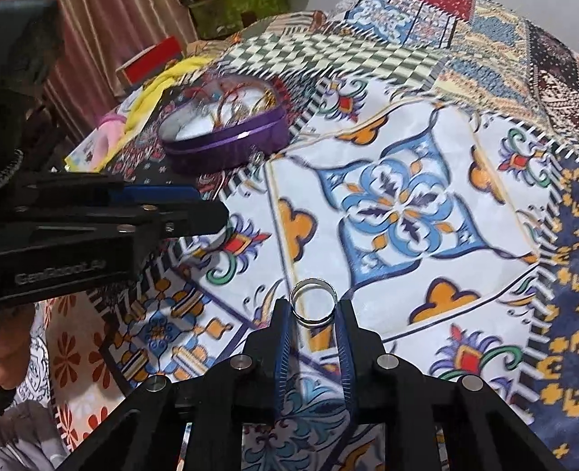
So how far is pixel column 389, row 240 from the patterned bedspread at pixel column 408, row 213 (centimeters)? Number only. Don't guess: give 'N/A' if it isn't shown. 2.3
